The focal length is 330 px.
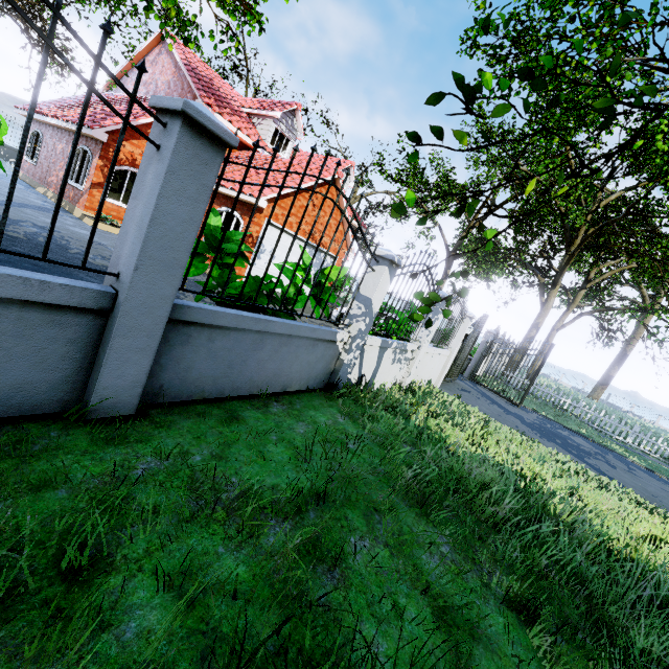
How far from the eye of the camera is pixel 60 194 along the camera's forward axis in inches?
75.3

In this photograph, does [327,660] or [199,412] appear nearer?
[327,660]

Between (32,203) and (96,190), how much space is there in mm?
2081

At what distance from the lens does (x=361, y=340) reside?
525 cm

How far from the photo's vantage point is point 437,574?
2391 millimetres

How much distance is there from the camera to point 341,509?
2.64 meters

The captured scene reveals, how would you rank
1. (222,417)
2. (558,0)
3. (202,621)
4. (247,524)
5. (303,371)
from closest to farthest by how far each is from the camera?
(202,621) < (247,524) < (222,417) < (303,371) < (558,0)

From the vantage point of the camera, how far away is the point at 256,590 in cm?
175

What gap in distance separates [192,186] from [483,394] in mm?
13626

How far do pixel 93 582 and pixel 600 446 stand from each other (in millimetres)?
17050

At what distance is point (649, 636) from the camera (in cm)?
259

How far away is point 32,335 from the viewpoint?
207 cm

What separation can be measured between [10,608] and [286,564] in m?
1.14

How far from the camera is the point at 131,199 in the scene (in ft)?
7.64

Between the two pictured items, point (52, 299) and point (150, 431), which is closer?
point (52, 299)

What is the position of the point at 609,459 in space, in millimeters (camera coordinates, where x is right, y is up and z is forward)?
(9444, -4283, 11469)

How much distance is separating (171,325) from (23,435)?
1143mm

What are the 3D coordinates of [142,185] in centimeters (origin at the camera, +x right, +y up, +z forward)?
(-130, 101, 226)

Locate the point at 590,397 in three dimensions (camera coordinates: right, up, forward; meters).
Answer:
(26.24, -6.49, 34.34)

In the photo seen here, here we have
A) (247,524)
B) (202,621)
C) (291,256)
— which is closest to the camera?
(202,621)

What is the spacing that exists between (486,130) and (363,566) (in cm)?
2777

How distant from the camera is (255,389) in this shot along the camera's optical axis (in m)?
3.96

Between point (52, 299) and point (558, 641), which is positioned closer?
point (52, 299)
